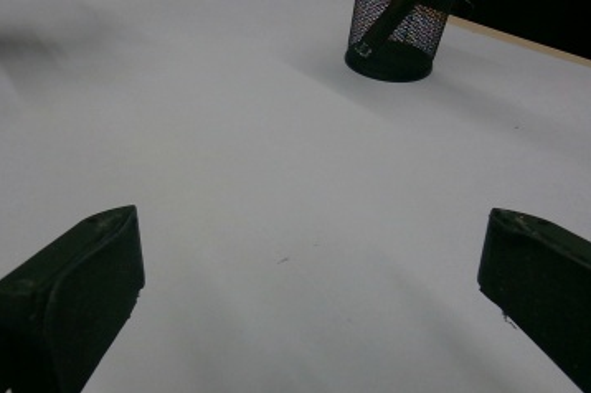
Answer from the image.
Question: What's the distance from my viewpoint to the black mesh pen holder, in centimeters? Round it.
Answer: 30 cm

